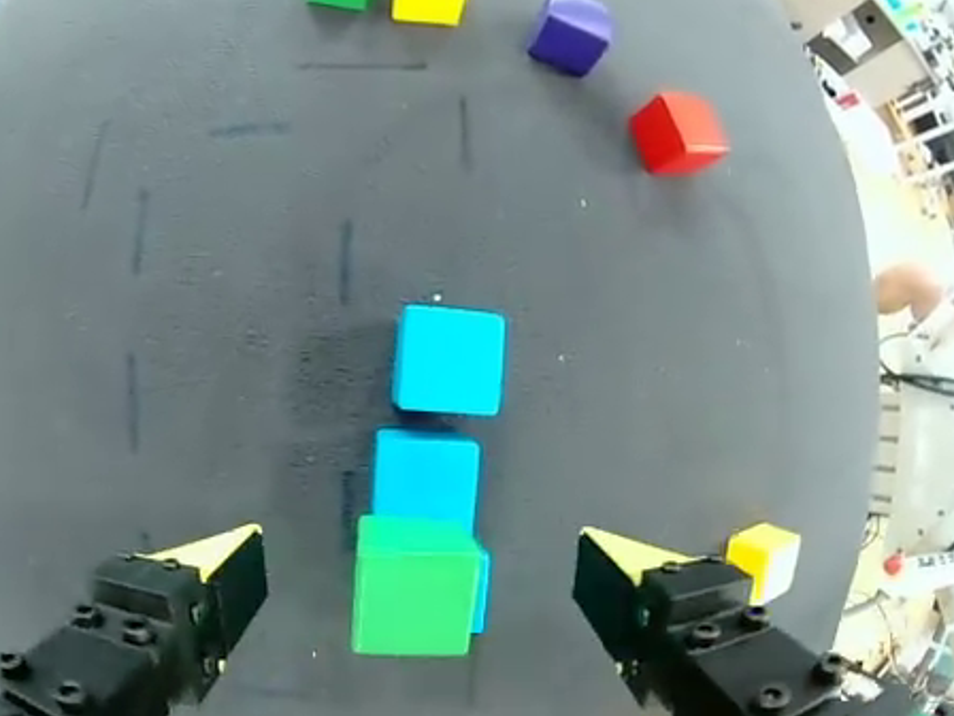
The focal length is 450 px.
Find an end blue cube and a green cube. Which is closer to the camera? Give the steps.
End blue cube: at (426, 478), depth ≈ 12.8 cm
Green cube: at (418, 582), depth ≈ 9.9 cm
Depths: 9.9 < 12.8
Closer: green cube
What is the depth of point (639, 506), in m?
0.17
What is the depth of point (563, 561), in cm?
16.3
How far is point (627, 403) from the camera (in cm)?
16.8
